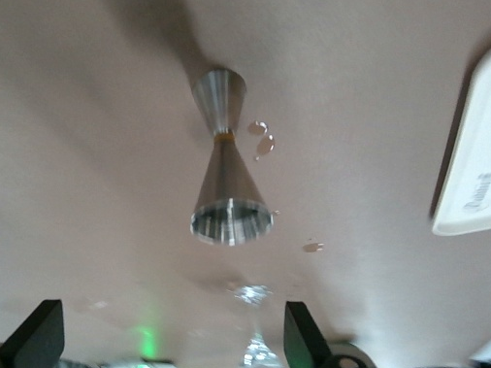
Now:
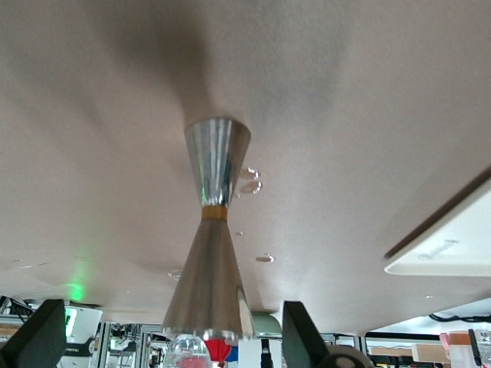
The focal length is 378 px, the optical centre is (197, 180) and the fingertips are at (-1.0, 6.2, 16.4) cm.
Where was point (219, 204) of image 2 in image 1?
[227, 132]
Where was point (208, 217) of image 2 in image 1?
[217, 141]
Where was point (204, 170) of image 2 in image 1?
[209, 110]
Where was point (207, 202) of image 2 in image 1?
[215, 132]
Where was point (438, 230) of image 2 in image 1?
[463, 163]
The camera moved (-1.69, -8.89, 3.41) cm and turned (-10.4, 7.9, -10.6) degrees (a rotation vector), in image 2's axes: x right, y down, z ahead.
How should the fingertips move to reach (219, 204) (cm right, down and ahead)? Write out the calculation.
Same point in image 1: (227, 132)
Lens distortion: small
Without the rotation = (227, 132) rotated by (10.4, -7.9, 10.6) degrees = (190, 62)
Shift in y = 62 - 204 = -142 px
Pixels from centre = 62 - 180 = -118 px
Depth = (focal length · move down - pixels from centre · move ahead) / shift = (378 · (-8.89) - (-118) · 3.41) / (-142) = (-3360.42 - (-402.38)) / (-142) = -2958.04 / (-142) = 20.8 cm
Right of the camera = (x - centre x) · depth / focal length = (219 - 197) · 20.8 / 378 = 1.2 cm
Down from the camera = (y - centre y) · depth / focal length = (204 - 180) · 20.8 / 378 = 1.3 cm
From the fingertips = (right, down, depth) - fingertips = (1.2, 1.3, 20.8) - (-1.0, 6.2, 16.4) = (2.2, -4.9, 4.4) cm
Would the fingertips close on that exact spot? no
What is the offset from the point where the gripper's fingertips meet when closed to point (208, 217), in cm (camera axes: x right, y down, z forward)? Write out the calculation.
Same point in image 1: (217, 141)
Lens distortion: small
Without the rotation = (217, 141) rotated by (10.4, -7.9, 10.6) degrees = (178, 69)
Shift in y = 69 - 217 = -148 px
Pixels from centre = 69 - 180 = -111 px
Depth = (focal length · move down - pixels from centre · move ahead) / shift = (378 · (-8.89) - (-111) · 3.41) / (-148) = (-3360.42 - (-378.51)) / (-148) = -2981.91 / (-148) = 20.1 cm
Right of the camera = (x - centre x) · depth / focal length = (208 - 197) · 20.1 / 378 = 0.6 cm
Down from the camera = (y - centre y) · depth / focal length = (217 - 180) · 20.1 / 378 = 2.0 cm
From the fingertips = (right, down, depth) - fingertips = (0.6, 2.0, 20.1) - (-1.0, 6.2, 16.4) = (1.6, -4.2, 3.7) cm
Would the fingertips close on that exact spot? no
